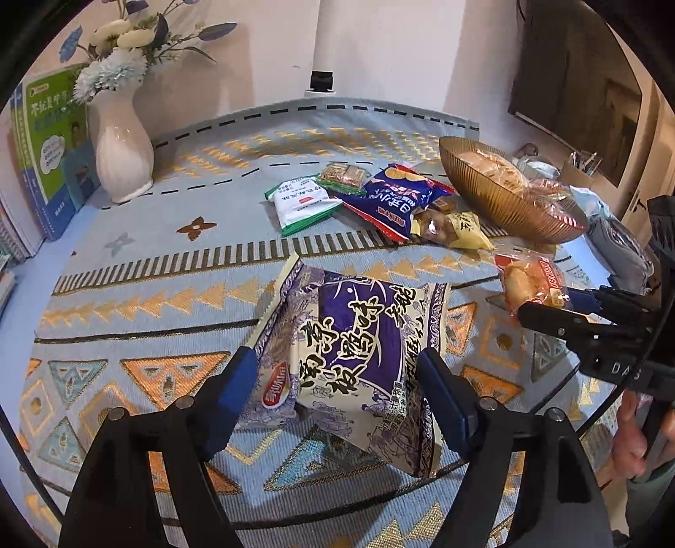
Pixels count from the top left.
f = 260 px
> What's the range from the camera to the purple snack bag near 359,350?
~108 millimetres.
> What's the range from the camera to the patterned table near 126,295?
~166 millimetres.
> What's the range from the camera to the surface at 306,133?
~314 millimetres.
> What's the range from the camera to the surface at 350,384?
~101 millimetres.
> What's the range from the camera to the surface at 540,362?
~159 millimetres.
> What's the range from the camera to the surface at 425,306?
~130 millimetres.
